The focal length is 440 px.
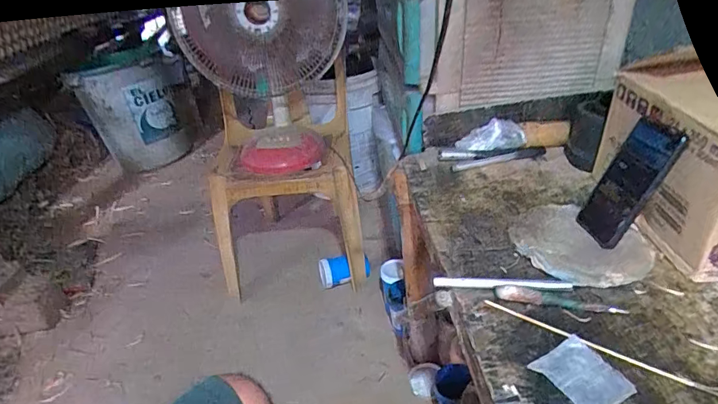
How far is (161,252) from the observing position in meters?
1.561

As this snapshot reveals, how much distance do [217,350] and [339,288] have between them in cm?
37.8

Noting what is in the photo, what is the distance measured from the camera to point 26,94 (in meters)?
2.057

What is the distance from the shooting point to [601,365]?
43.4 centimetres

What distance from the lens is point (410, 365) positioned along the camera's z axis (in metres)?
1.080

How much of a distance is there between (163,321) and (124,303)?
0.205m

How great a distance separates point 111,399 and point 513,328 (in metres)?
1.030

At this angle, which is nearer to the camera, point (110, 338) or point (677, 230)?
point (677, 230)

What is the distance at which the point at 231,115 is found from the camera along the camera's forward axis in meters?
1.350

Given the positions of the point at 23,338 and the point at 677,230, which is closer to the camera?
the point at 677,230

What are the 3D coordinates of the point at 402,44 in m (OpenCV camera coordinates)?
(0.085, -0.310, 0.865)

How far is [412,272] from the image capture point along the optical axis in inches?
38.17

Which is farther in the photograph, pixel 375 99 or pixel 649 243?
pixel 375 99

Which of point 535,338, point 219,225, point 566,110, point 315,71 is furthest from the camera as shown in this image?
point 219,225

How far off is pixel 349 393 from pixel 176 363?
0.461 meters

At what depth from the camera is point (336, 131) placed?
135.4 centimetres

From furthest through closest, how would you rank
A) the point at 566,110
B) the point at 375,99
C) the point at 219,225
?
the point at 375,99 → the point at 219,225 → the point at 566,110

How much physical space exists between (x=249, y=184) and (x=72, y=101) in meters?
1.497

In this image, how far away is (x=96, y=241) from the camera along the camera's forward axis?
1.674 m

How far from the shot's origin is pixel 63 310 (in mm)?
1312

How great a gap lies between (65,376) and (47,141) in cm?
144.9

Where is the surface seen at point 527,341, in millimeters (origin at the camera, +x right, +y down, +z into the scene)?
(180, 149, 471)

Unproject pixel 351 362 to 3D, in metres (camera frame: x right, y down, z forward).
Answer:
(-0.018, 0.407, 1.116)
